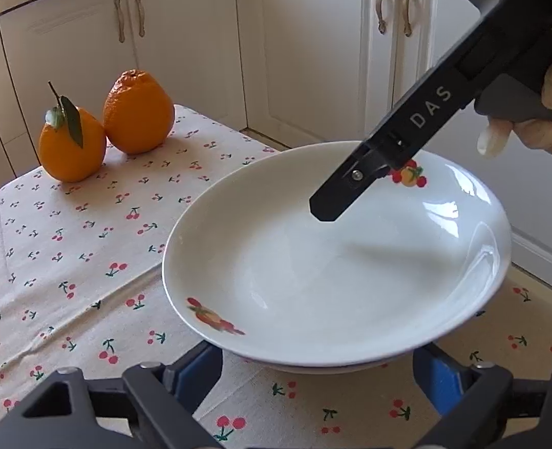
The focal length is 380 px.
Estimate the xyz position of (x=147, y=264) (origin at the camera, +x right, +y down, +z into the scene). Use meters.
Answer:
(-0.094, 0.027, 0.267)

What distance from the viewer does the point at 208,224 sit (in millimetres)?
207

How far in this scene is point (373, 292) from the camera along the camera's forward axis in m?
0.170

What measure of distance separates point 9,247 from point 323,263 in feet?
0.983

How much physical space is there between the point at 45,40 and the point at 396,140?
3.497 feet

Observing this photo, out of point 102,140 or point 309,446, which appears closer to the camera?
point 309,446

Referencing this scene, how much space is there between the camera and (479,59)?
0.130 m

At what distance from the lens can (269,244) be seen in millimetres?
204

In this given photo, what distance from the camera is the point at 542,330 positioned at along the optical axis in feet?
0.613

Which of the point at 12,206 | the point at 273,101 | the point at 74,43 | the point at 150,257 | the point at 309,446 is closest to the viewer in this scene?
the point at 309,446

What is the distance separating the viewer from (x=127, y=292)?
246 mm

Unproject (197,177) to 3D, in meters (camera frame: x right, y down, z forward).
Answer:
(-0.074, -0.044, 0.352)

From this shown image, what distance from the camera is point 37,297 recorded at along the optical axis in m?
0.246

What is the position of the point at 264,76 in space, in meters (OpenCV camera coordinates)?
(-0.046, -0.498, 1.222)

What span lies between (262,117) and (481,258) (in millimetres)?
1265

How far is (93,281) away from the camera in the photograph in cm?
25.6

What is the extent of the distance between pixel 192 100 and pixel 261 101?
0.791 feet

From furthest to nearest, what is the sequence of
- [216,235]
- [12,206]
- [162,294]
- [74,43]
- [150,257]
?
[74,43] → [12,206] → [150,257] → [162,294] → [216,235]

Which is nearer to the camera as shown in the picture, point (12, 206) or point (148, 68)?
point (12, 206)

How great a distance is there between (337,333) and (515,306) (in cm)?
13.6

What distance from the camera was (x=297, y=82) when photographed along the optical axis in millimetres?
1111

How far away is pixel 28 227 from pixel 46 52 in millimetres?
802

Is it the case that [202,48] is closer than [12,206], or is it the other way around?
[12,206]
